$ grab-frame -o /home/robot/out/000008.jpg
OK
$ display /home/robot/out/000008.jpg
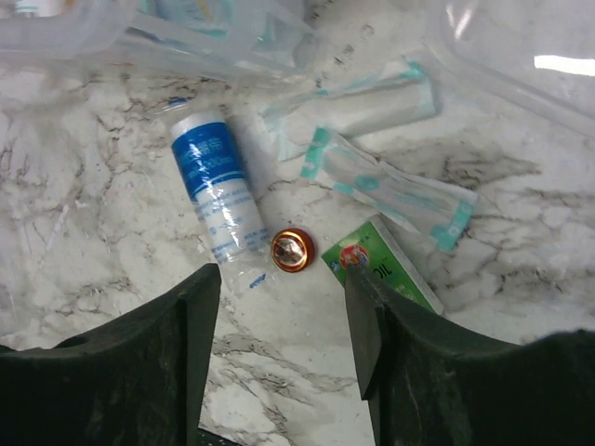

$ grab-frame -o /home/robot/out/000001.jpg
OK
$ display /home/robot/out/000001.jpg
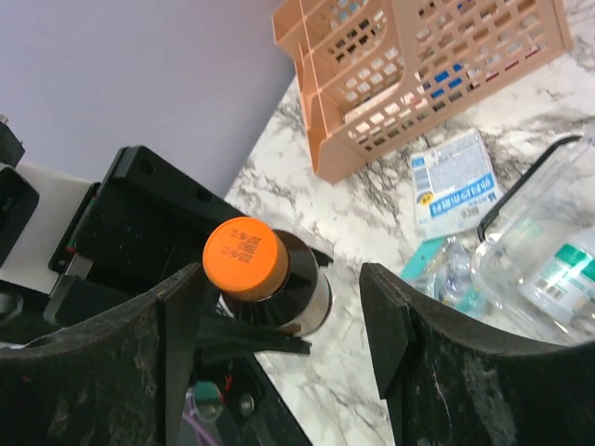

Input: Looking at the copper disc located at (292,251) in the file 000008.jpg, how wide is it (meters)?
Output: 0.025 m
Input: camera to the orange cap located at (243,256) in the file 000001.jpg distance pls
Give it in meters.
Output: 0.125 m
